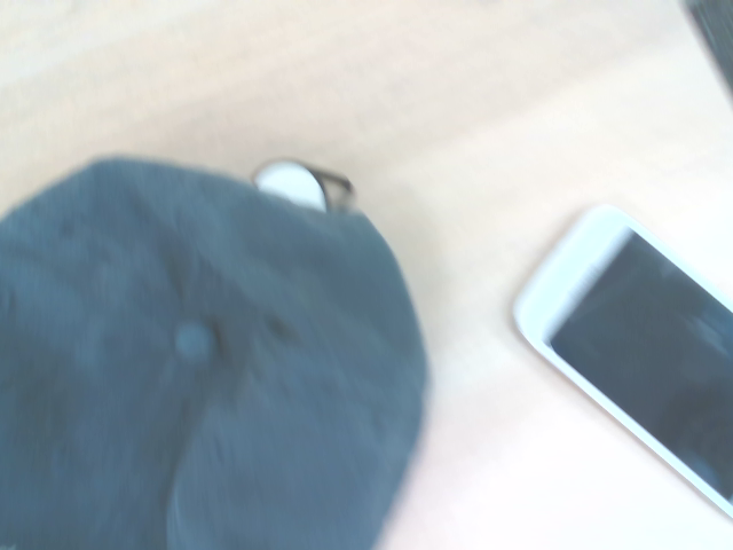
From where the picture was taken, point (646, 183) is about twelve inches away.
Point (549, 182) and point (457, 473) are five inches apart.
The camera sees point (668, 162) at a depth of twelve inches.
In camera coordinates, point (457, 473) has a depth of eleven inches.
